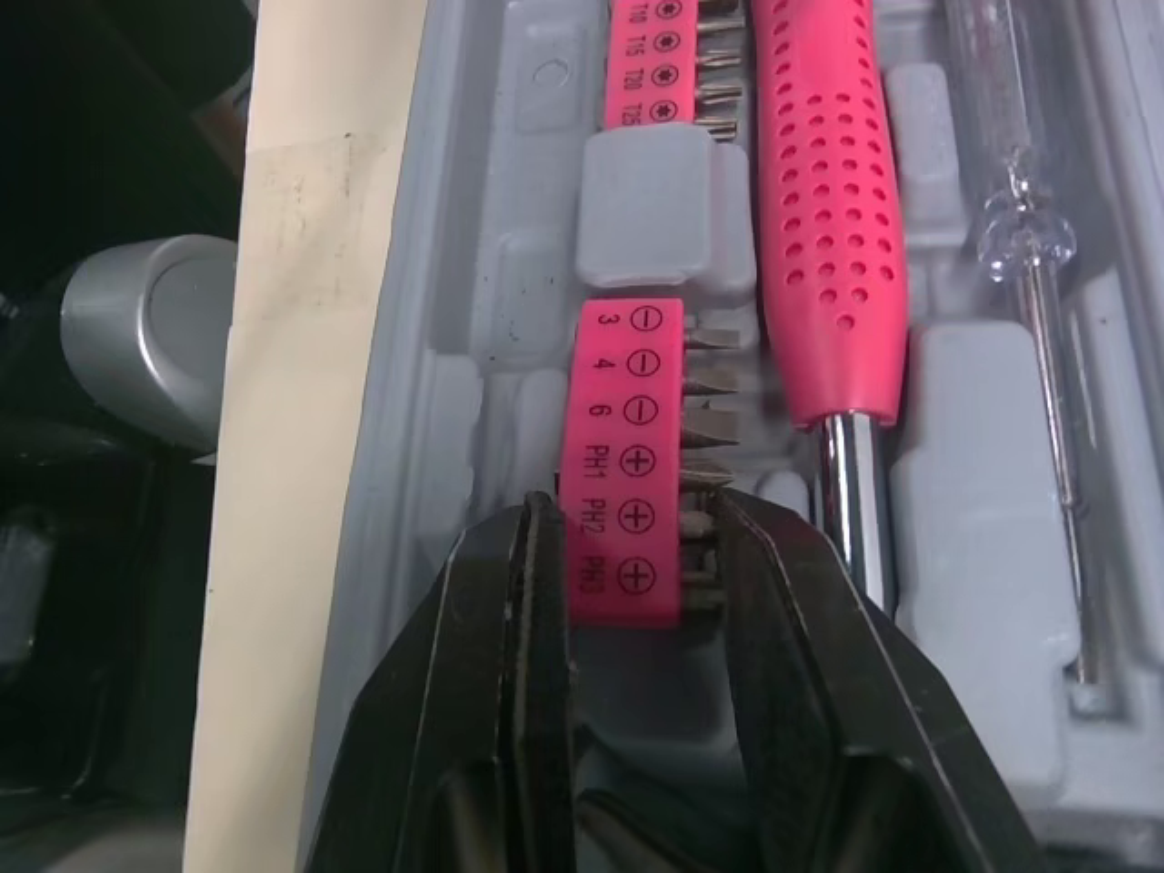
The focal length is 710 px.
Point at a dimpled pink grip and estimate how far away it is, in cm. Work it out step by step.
Position in the image: (830, 213)
Opposite edges: (760, 214), (898, 208)
Apparent size = sqrt((898 - 760)**2 + (214 - 208)**2) = 138 px
True size ~ 2.1 cm
Depth = focal length * true size / apparent size = 710 * 2.1 / 138 = 10.8 cm
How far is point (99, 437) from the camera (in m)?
0.272
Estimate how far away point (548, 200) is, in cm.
13.5
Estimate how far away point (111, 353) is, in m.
0.271
